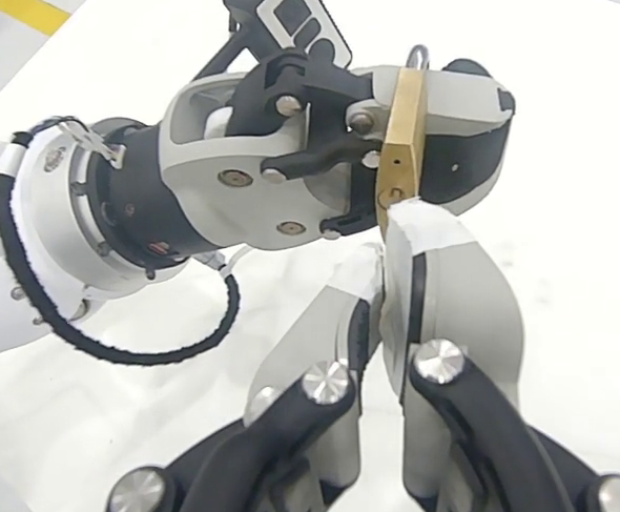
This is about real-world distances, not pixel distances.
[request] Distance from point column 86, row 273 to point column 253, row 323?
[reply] Roughly 17.8 cm.
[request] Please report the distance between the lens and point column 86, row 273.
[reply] Roughly 21.6 cm.
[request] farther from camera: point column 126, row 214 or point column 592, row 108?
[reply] That's point column 592, row 108.
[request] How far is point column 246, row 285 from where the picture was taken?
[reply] Around 39.4 cm.
